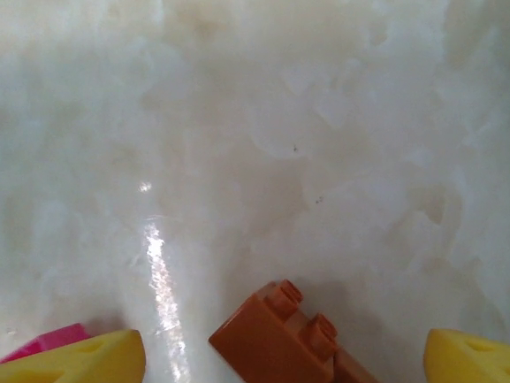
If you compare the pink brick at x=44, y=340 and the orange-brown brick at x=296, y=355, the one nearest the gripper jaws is the orange-brown brick.
